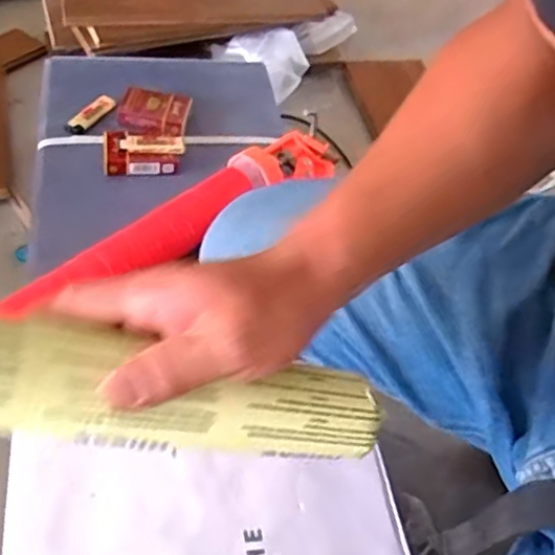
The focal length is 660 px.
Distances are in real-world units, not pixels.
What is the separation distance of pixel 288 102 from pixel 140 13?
1.007 ft

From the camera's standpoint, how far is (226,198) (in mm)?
702

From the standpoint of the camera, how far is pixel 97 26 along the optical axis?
3.428 ft

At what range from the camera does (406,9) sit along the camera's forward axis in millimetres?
1595

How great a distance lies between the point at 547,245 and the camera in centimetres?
53.0

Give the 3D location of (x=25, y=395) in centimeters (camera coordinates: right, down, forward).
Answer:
(-11.3, 5.3, 29.1)

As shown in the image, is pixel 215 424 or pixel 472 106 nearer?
pixel 215 424

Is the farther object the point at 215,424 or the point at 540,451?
the point at 540,451

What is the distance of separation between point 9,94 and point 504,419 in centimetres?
91.3

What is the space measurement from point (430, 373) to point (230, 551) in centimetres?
21.0

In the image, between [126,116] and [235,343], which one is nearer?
[235,343]

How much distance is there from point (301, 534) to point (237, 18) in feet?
2.985

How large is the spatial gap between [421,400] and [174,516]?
219 mm

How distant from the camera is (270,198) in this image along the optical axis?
0.611 metres

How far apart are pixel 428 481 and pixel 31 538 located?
48.7 cm

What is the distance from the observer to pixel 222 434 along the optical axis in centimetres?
33.4

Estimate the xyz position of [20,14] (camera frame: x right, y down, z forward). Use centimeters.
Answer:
(-52.9, -54.2, 128.2)

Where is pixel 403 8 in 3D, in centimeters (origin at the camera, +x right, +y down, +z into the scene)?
(29.6, -64.6, 160.0)

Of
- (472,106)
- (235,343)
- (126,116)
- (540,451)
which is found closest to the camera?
(235,343)

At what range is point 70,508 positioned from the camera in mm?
530

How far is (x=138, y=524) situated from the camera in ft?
1.762

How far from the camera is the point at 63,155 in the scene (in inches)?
31.10

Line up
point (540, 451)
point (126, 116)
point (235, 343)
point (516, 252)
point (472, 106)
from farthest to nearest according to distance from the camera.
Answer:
1. point (126, 116)
2. point (516, 252)
3. point (540, 451)
4. point (472, 106)
5. point (235, 343)
